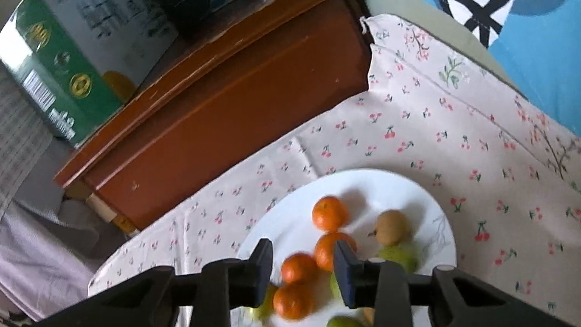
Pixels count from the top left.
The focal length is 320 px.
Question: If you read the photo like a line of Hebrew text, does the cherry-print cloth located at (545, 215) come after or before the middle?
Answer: before

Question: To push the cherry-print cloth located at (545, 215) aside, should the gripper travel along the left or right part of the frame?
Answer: right

